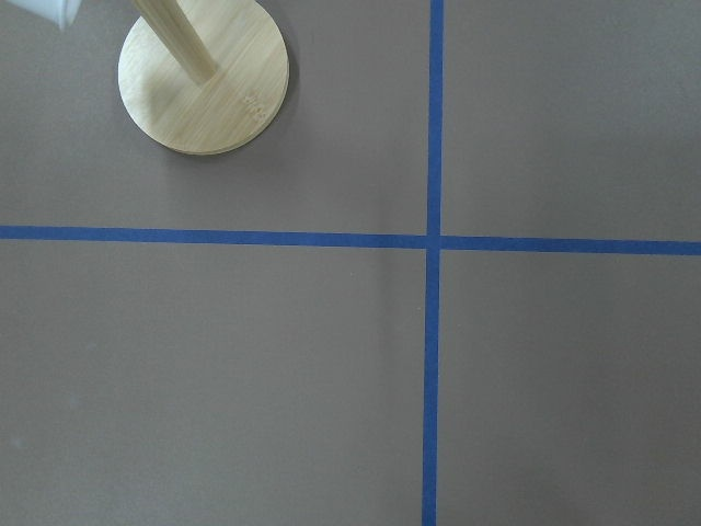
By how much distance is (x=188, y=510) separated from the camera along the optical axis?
36.8 centimetres

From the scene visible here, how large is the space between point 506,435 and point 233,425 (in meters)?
0.196

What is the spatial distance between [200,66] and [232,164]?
0.234 feet

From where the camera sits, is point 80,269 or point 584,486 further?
point 80,269

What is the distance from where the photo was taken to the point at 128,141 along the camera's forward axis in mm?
389

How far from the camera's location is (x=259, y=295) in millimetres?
377

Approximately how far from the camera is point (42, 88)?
0.395 m

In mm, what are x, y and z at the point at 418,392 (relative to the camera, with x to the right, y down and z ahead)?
(49, 92, 368)

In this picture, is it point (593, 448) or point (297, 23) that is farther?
point (297, 23)

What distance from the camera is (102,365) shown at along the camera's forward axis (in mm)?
378

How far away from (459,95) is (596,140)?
106 millimetres

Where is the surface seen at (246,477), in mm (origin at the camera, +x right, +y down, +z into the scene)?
(-75, 153, 368)

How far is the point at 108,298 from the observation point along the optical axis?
0.381 meters

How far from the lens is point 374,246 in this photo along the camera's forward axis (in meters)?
0.376

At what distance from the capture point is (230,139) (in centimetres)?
37.4

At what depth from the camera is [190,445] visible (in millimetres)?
371

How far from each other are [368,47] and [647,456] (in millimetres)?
360

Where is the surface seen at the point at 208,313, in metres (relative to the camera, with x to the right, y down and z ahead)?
(-0.105, 0.036, 0.377)

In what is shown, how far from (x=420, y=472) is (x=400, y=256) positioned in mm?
155

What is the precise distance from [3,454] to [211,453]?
15.7cm
